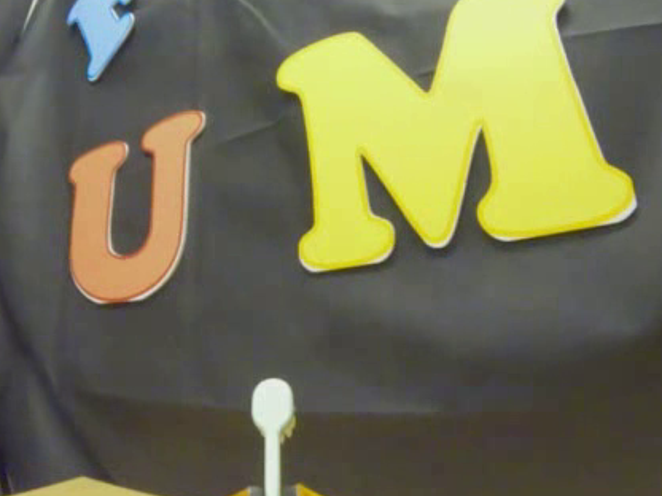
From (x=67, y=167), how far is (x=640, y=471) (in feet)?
3.442

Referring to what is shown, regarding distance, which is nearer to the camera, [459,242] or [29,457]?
[459,242]

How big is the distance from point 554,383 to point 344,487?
256 millimetres

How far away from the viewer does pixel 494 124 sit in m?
0.479

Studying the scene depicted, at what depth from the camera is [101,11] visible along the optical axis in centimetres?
96.7

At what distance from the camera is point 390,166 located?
0.535 m

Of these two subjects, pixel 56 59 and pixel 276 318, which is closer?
pixel 276 318

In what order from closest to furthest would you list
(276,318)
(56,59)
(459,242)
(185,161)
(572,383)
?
(572,383)
(459,242)
(276,318)
(185,161)
(56,59)

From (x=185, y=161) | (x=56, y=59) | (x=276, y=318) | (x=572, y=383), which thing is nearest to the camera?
(x=572, y=383)

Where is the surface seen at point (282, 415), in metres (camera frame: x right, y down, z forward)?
(-0.014, 0.059, 0.150)

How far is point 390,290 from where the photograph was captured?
0.504 m

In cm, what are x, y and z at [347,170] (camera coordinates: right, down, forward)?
(1.9, -9.6, 56.1)

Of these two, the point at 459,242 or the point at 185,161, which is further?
the point at 185,161

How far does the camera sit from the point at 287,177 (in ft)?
2.014

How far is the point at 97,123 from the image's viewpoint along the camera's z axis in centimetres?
87.2

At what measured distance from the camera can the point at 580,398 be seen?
396 millimetres

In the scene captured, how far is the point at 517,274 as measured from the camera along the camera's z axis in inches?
17.38

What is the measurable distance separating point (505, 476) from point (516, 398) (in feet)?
0.293

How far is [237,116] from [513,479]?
1.988 ft

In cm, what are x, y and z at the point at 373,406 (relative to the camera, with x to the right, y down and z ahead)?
(4.4, 17.8, 48.8)

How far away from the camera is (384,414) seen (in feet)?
1.580

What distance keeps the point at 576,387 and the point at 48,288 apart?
0.873 metres

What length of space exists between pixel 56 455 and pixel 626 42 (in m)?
1.097
